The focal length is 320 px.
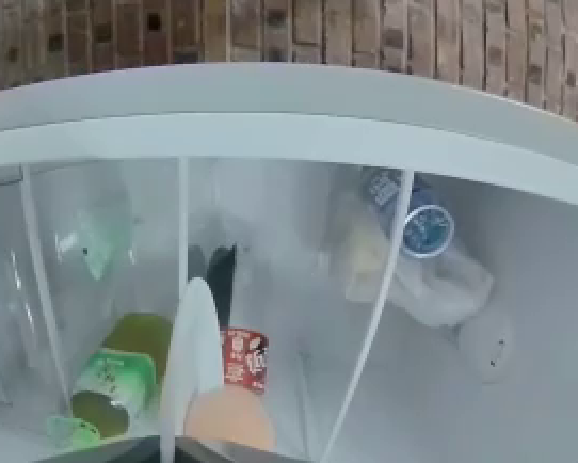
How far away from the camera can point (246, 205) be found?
574 millimetres

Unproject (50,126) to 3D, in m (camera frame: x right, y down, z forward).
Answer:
(-0.106, -0.054, 0.121)

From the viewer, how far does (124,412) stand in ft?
1.107

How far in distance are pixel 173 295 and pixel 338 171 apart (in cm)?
38.2

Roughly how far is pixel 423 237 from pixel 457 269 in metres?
0.129

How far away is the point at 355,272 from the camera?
1.470 ft

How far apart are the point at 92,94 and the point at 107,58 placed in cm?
60.2

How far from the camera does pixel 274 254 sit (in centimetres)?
60.4

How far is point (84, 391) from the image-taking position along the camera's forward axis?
325mm

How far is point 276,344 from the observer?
653 millimetres

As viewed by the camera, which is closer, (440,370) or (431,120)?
(431,120)

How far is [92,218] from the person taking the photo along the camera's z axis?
0.390 m

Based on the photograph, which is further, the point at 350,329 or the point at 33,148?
the point at 350,329

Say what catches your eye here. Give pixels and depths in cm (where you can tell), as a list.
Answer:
- green bottle (120,378): 36.4 cm
- round white plate (184,378)
- tan oval egg (233,423): 12.2 cm

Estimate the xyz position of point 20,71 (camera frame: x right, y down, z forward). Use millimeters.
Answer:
(-558, -395, 529)

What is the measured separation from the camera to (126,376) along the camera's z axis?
1.228ft

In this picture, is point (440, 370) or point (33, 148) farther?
point (440, 370)

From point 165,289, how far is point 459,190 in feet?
1.739
